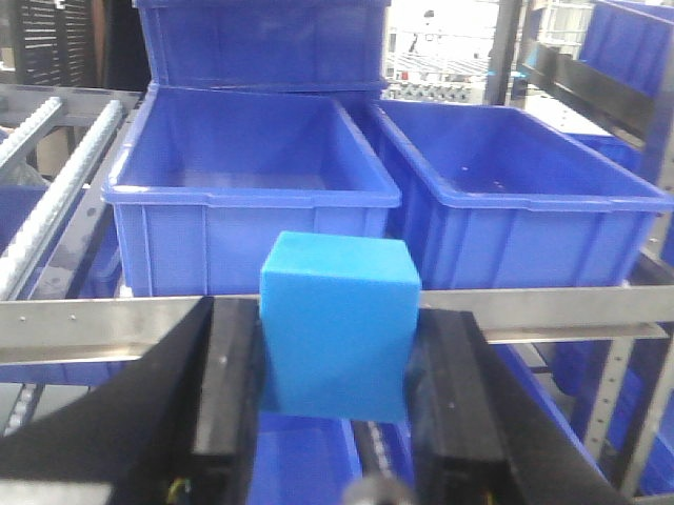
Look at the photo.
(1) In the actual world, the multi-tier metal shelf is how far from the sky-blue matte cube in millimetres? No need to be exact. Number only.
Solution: 606
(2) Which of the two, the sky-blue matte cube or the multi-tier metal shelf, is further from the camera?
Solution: multi-tier metal shelf
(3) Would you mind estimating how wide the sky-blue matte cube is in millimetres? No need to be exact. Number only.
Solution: 32
